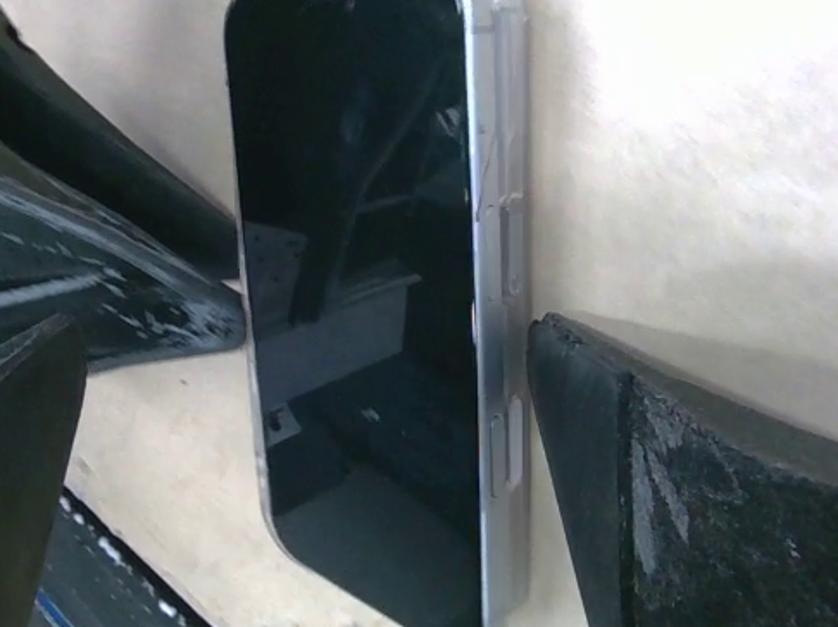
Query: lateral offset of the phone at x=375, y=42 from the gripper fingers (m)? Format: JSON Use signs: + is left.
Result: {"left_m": -0.013}
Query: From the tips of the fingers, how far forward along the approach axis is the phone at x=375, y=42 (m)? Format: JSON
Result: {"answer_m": 0.039}
